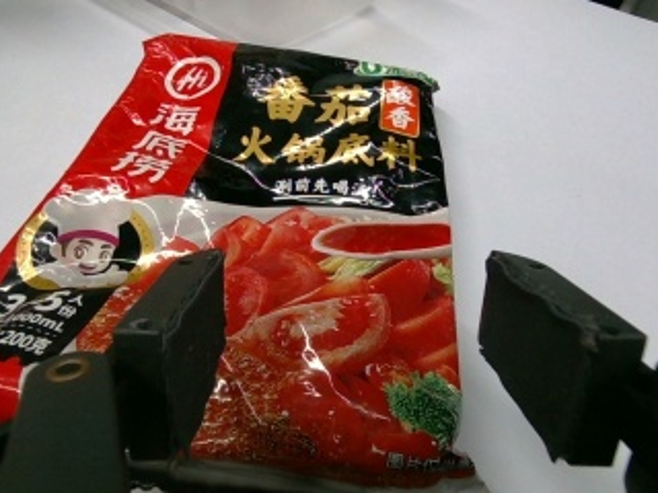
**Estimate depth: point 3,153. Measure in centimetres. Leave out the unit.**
20.6

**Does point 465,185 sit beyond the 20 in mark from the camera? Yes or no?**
No.

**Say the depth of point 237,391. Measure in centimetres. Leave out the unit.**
10.7

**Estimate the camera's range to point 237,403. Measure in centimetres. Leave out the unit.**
10.5

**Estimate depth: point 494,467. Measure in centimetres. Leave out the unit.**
13.7

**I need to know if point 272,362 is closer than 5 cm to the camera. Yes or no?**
No.

